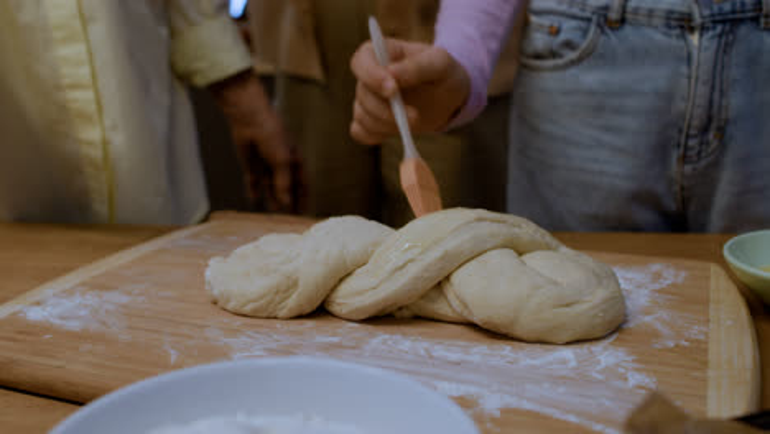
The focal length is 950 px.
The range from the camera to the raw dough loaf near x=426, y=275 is 76 cm.
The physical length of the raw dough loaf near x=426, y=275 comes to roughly 33 cm.
